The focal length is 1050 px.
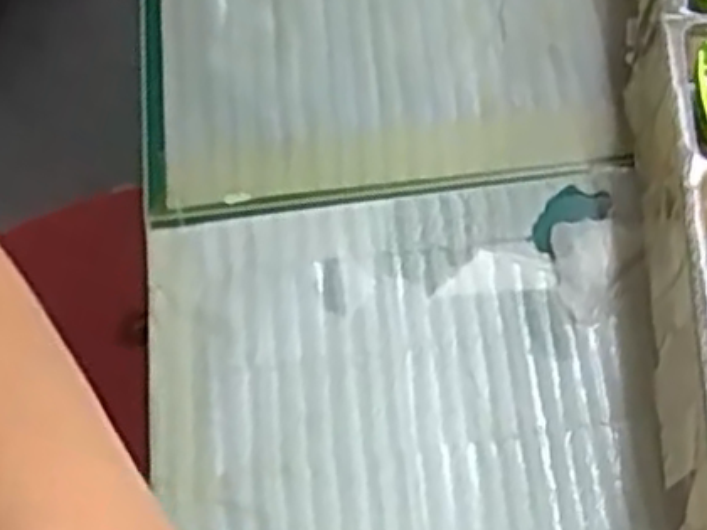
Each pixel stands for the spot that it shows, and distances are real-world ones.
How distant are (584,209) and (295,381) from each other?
0.577 feet

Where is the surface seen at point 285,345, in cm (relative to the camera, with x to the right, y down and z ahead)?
(-3.1, 4.2, 54.5)

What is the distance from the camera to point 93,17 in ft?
6.43

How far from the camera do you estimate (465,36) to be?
2.025 ft

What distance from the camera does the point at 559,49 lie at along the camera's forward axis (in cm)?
60.0

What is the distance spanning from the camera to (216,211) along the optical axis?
1.926ft

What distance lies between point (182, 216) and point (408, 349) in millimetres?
143

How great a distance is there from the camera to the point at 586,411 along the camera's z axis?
1.644 feet

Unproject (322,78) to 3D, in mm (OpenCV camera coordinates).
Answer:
(-12, -101, 612)

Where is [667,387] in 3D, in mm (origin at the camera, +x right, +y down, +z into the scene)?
(135, 53, 434)

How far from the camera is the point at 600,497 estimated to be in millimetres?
478

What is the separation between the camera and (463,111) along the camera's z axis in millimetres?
596

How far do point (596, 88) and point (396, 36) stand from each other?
11.9cm

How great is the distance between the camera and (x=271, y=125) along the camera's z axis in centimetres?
60.4

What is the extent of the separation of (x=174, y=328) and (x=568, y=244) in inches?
8.05

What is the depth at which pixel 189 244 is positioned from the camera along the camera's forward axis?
1.908ft
